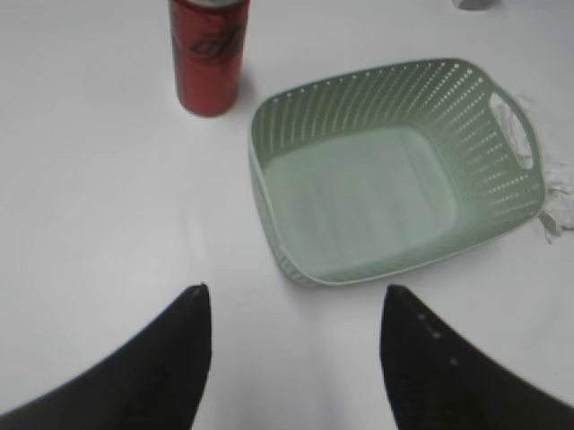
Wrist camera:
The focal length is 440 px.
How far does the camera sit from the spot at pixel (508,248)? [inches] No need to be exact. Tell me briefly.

16 inches or so.

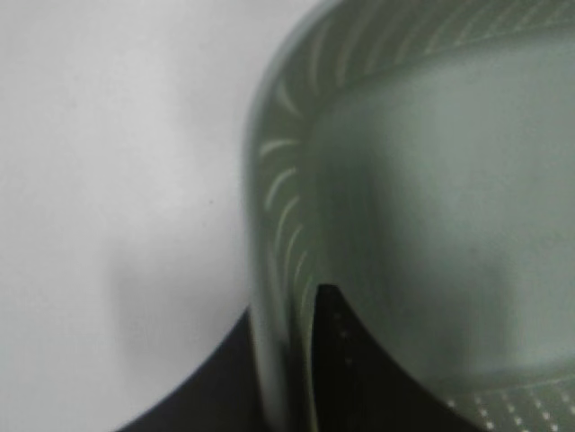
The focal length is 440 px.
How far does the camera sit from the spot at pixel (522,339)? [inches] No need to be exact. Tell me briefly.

7 inches or so.

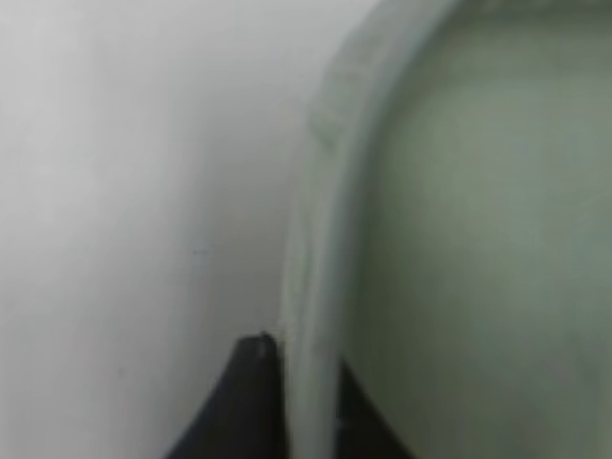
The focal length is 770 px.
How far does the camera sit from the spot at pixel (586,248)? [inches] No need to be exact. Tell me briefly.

7 inches or so.

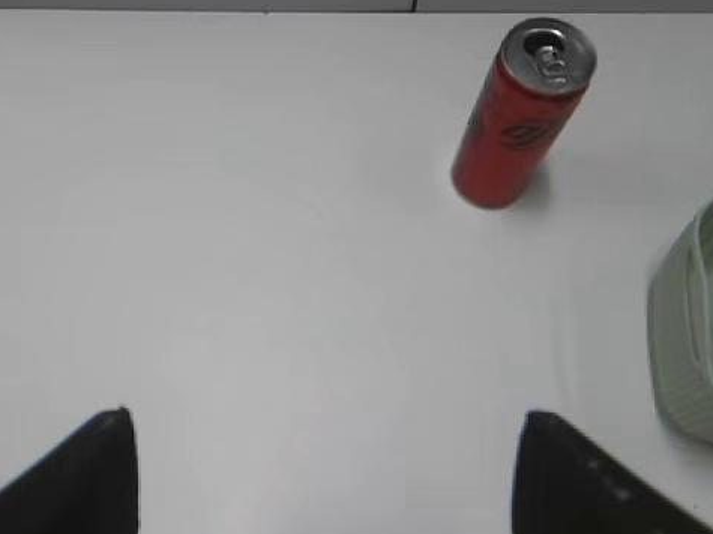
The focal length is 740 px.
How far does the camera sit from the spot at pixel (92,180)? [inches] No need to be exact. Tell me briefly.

21 inches or so.

